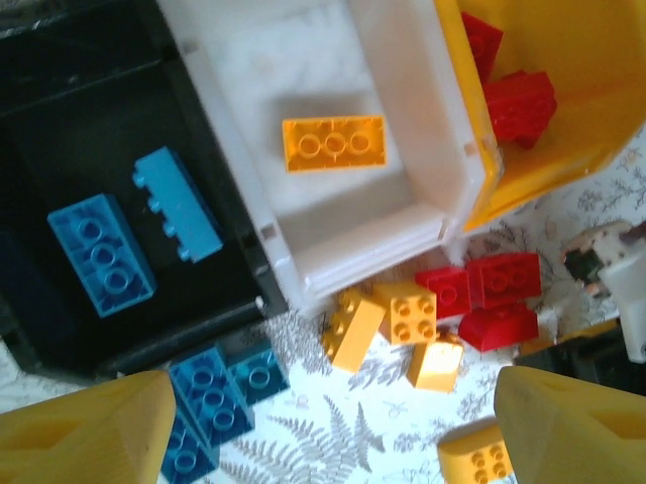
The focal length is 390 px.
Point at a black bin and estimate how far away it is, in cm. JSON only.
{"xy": [61, 121], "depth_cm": 23.0}
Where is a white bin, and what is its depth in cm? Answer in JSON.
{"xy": [404, 121], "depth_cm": 24.6}
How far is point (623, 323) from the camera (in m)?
0.213
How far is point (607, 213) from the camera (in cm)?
31.7
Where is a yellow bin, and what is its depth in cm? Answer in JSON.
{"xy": [596, 92], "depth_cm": 24.8}
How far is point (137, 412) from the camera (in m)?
0.079
